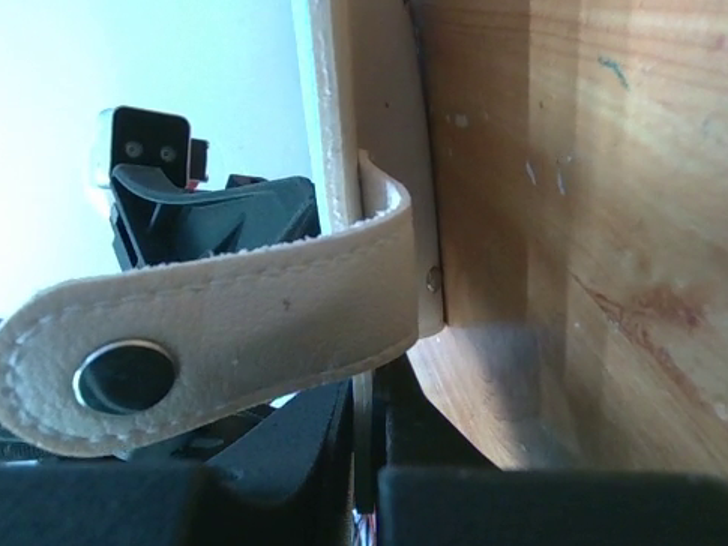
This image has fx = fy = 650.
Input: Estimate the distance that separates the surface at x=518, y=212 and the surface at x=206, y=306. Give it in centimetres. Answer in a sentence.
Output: In the real scene, the surface at x=518, y=212 and the surface at x=206, y=306 are separated by 5.7 cm, point to point.
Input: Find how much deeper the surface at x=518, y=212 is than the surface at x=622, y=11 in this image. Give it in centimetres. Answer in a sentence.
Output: The front-to-back separation from the surface at x=622, y=11 back to the surface at x=518, y=212 is 4.1 cm.
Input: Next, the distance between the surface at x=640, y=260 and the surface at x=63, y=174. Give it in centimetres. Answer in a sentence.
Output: The segment joining the surface at x=640, y=260 and the surface at x=63, y=174 has a length of 63.7 cm.
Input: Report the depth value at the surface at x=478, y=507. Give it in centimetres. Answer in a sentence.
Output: Looking through the camera, the surface at x=478, y=507 is about 3.2 cm away.
